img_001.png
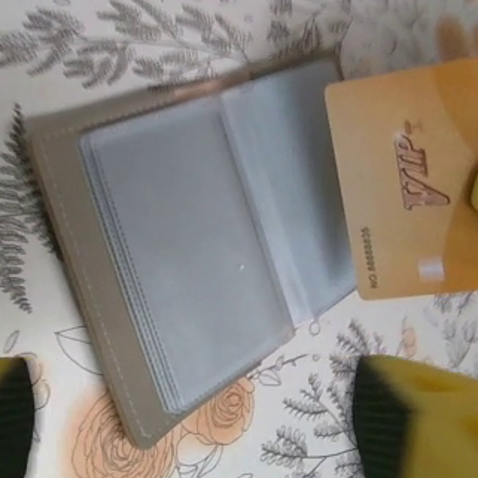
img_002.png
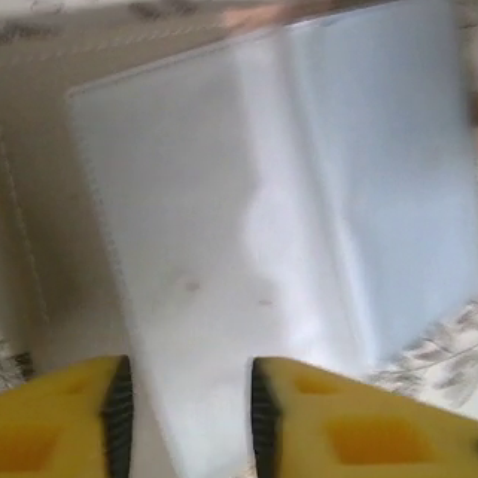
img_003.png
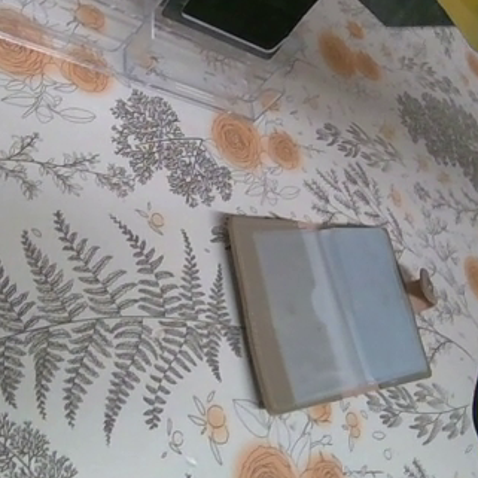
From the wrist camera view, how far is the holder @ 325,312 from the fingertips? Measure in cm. 24.7
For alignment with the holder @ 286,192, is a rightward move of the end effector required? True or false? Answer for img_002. True.
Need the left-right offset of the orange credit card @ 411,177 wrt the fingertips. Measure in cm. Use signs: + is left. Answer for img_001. -8.2
